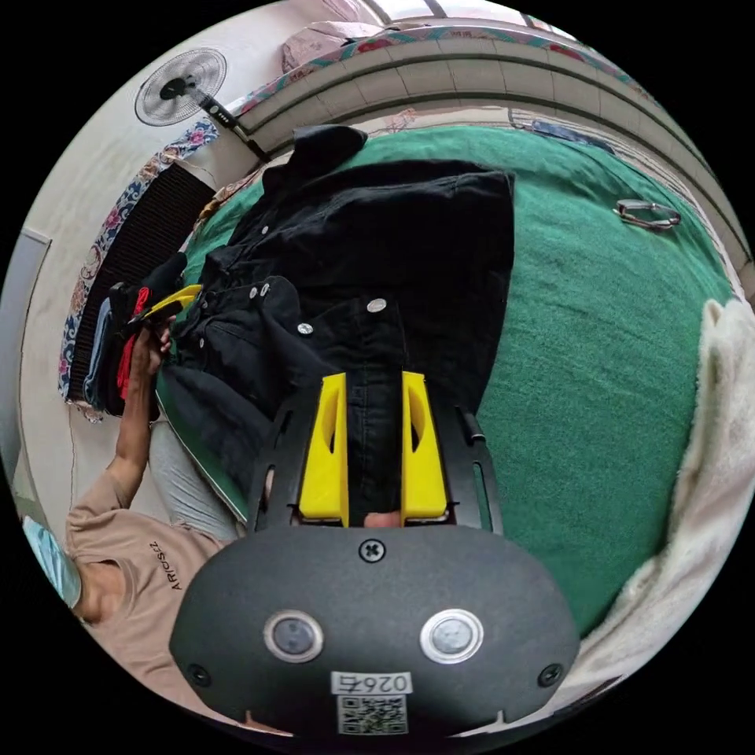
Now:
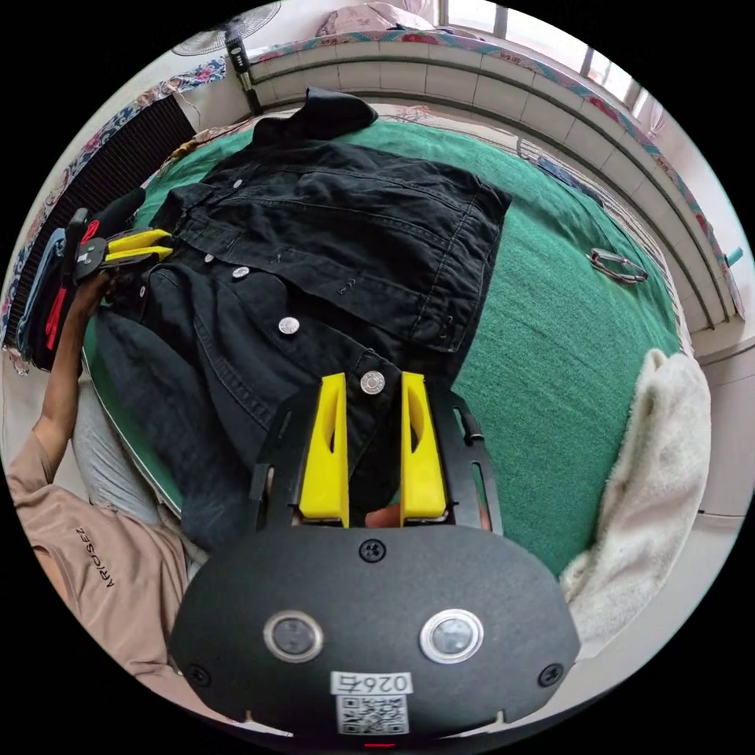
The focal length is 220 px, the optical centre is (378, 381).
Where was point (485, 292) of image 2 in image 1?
[508, 281]
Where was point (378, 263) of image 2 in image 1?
[394, 279]
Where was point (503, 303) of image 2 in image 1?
[531, 288]
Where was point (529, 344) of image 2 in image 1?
[569, 327]
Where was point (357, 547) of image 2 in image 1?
on the gripper
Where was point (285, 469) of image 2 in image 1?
on the gripper
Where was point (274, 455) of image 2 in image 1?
on the gripper
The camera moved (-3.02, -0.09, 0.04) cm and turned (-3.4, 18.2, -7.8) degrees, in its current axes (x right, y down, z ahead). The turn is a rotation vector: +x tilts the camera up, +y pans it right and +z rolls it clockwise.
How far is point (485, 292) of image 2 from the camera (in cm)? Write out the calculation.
Match in image 1: (508, 281)
Lens distortion: too large to triangulate
Depth by eye ≈ 17.8 cm
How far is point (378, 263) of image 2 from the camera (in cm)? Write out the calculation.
Match in image 1: (394, 279)
Lens distortion: too large to triangulate
Depth by eye ≈ 17.5 cm
